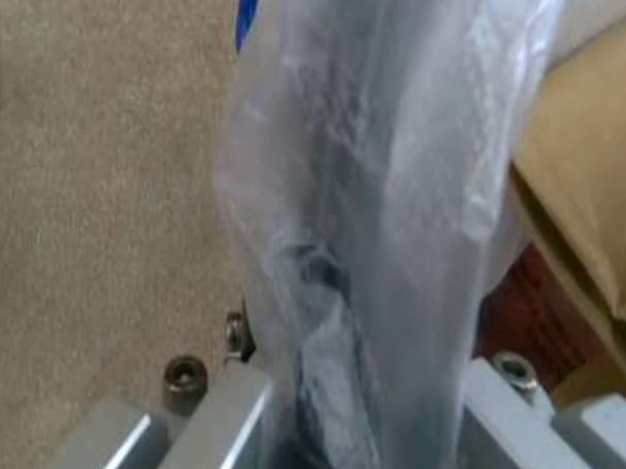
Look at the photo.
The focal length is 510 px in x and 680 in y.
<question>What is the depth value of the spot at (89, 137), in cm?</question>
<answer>About 39.7 centimetres.</answer>
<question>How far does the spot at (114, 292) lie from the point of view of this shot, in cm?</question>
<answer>About 38.1 centimetres.</answer>
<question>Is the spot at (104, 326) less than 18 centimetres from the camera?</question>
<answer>No.</answer>
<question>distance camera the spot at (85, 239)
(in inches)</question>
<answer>About 15.0 inches.</answer>
